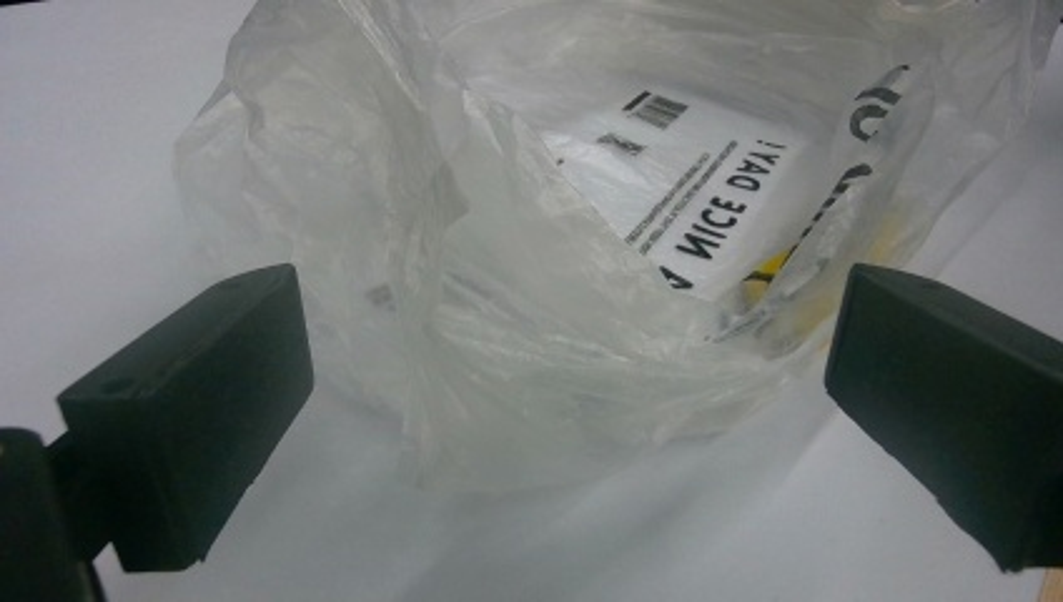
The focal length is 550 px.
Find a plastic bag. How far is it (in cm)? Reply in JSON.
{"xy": [537, 174], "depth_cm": 14.2}
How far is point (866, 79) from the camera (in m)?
0.280
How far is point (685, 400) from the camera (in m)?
0.127
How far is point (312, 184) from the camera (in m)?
0.164
